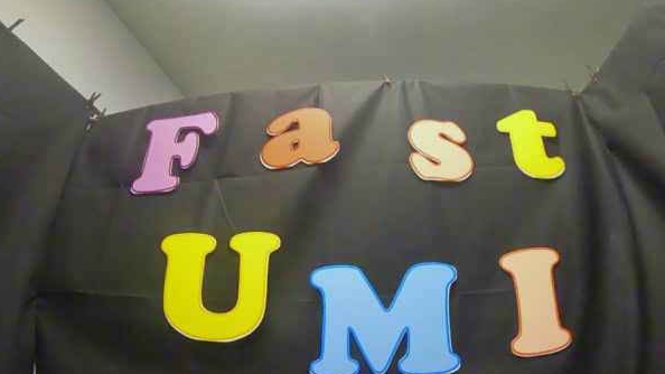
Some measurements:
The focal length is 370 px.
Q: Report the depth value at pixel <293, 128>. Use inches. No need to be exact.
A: Approximately 45 in.
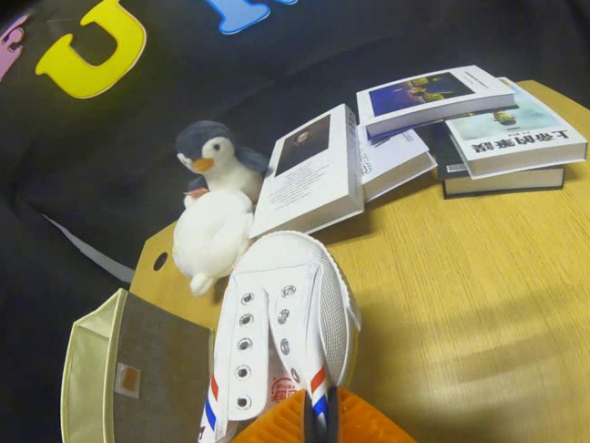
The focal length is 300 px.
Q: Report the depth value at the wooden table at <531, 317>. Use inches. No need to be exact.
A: Approximately 8 in.
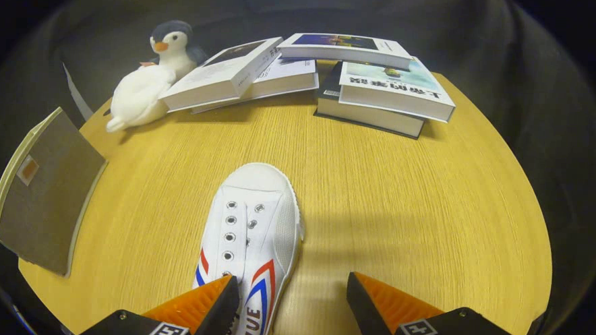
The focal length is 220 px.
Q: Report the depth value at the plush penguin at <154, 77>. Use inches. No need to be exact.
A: Approximately 13 in.
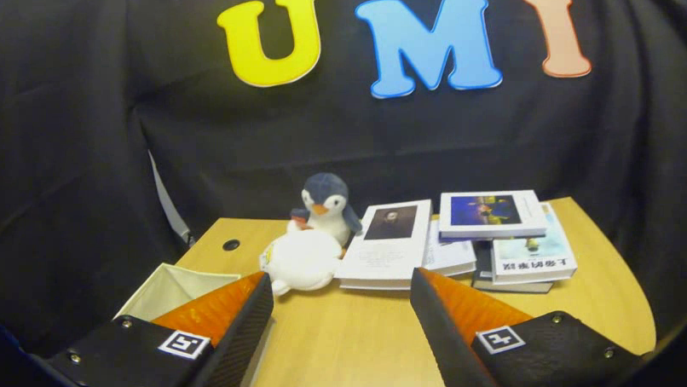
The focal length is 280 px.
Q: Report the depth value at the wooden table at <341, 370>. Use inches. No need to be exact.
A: Approximately 15 in.
